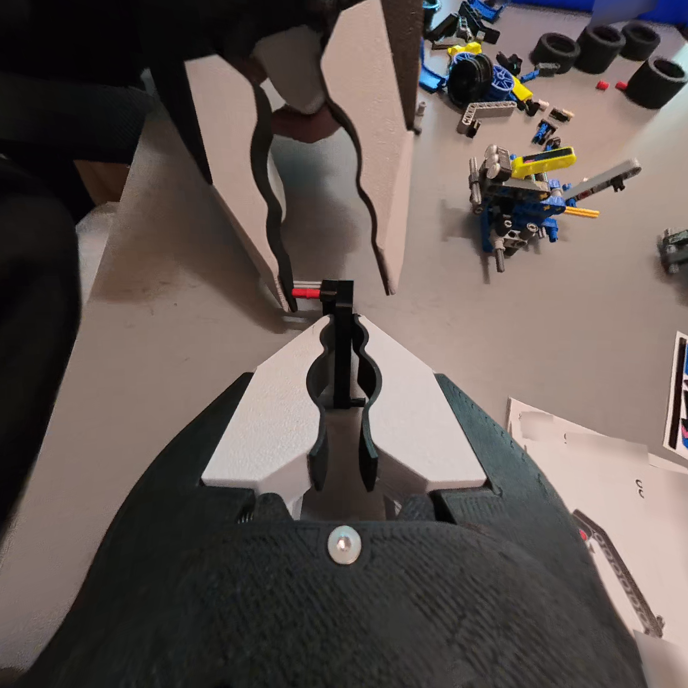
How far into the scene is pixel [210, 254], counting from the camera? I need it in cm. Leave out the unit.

17.9

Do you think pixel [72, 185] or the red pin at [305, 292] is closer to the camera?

red pin at [305, 292]

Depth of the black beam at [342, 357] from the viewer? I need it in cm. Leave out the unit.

14.3

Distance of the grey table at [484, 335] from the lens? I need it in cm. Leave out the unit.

17.9

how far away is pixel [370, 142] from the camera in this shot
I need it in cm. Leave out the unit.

11.2

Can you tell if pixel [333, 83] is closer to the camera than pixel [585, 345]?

Yes.

